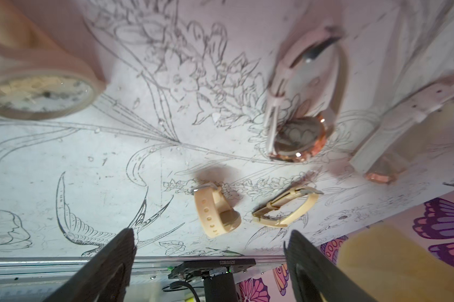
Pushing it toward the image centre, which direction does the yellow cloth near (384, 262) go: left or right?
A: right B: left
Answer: B
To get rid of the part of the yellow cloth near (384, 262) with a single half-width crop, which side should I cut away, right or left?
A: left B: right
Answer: B
